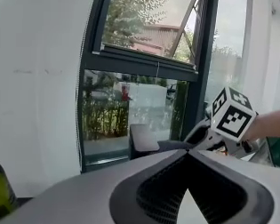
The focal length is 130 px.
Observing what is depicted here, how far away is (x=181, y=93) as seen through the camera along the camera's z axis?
1039 mm

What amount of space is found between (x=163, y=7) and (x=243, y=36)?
4.508 ft

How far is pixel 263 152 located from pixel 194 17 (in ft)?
7.51

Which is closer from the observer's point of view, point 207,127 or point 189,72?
point 207,127

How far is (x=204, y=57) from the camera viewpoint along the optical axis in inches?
31.74

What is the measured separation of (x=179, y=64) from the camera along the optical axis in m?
0.77

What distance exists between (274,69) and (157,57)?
2236 mm

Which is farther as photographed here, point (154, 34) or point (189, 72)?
point (189, 72)

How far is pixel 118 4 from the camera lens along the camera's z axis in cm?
58.5

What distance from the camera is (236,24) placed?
110.5 centimetres

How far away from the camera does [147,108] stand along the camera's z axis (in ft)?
3.22

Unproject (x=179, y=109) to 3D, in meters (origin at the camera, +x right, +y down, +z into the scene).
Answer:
(0.322, -0.013, 1.073)

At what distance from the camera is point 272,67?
1419mm

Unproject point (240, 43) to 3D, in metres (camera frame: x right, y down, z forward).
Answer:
(1.258, -0.872, 1.248)

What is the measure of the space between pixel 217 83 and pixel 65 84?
1400 millimetres

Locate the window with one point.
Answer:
(152, 0)

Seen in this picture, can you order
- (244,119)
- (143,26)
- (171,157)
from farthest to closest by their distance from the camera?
1. (143,26)
2. (244,119)
3. (171,157)

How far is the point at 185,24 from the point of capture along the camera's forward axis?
0.77 m
